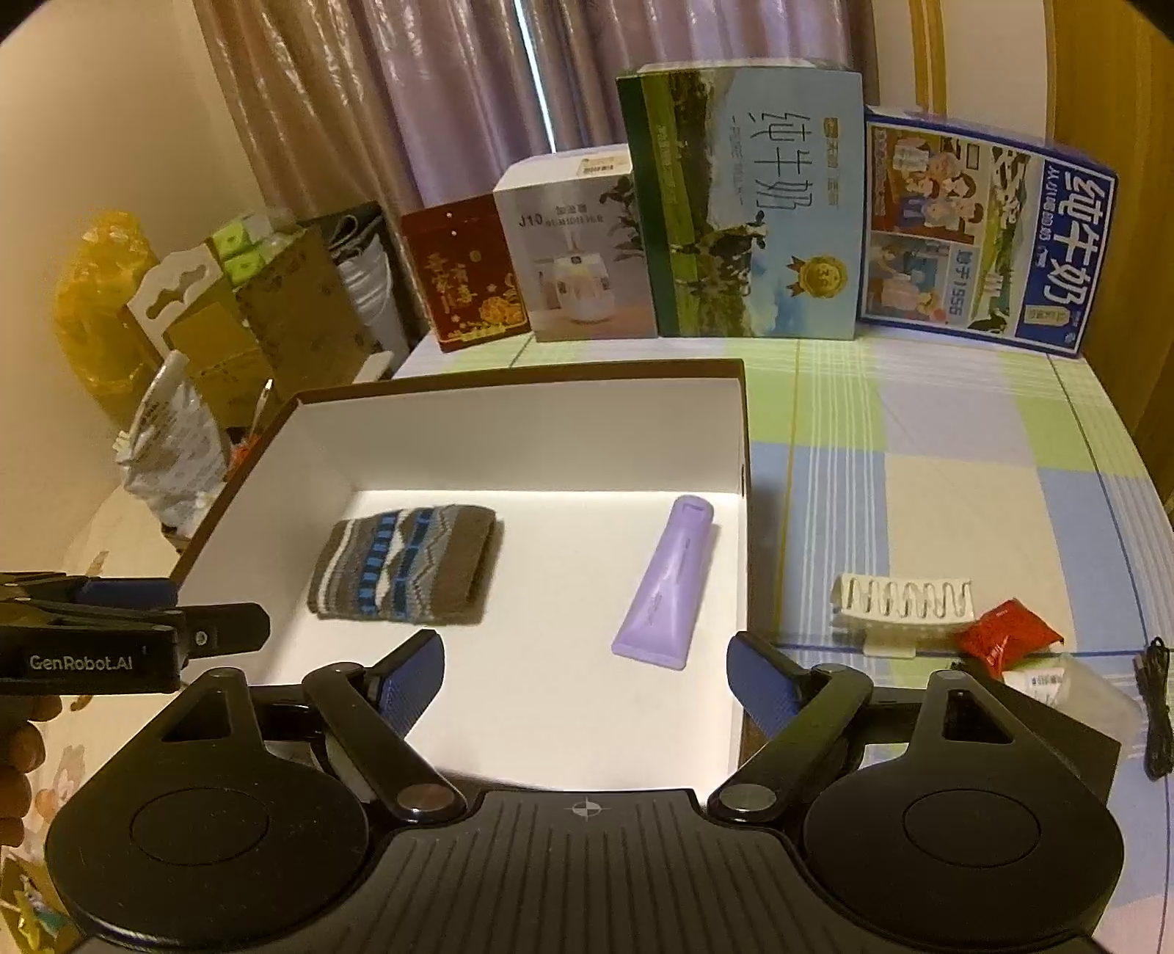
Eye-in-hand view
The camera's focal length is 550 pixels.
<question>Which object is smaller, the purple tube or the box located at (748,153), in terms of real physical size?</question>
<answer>purple tube</answer>
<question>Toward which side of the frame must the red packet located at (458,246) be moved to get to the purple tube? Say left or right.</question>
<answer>right</answer>
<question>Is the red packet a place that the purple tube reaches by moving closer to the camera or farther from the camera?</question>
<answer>farther</answer>
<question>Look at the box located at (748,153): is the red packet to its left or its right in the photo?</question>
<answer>left</answer>
